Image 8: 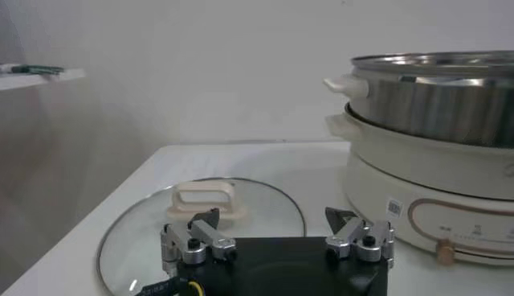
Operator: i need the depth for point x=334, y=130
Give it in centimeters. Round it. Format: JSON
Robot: {"answer_cm": 38}
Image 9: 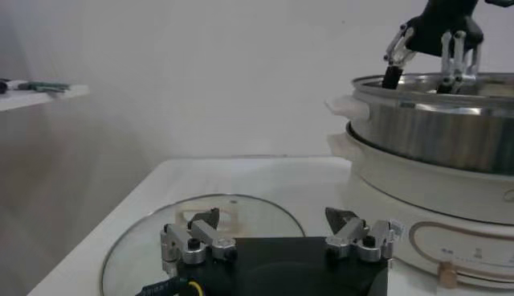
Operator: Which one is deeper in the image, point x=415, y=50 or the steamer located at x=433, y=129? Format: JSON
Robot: {"answer": "point x=415, y=50"}
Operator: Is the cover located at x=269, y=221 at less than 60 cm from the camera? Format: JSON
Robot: {"answer": true}
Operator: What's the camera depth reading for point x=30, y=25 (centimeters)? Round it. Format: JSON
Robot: {"answer_cm": 64}
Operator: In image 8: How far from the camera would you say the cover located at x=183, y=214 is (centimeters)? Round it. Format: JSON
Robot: {"answer_cm": 39}
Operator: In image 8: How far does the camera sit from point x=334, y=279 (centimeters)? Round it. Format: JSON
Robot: {"answer_cm": 13}
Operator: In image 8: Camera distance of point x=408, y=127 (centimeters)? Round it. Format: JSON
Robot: {"answer_cm": 28}
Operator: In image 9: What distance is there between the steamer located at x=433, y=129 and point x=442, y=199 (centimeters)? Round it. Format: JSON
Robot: {"answer_cm": 8}
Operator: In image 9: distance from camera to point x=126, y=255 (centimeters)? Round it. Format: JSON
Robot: {"answer_cm": 37}
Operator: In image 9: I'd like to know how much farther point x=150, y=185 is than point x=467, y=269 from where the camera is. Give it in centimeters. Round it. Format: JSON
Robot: {"answer_cm": 30}
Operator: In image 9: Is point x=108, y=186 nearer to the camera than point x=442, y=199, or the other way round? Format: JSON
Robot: {"answer": "point x=442, y=199"}
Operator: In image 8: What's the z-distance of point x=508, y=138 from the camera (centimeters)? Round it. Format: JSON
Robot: {"answer_cm": 23}
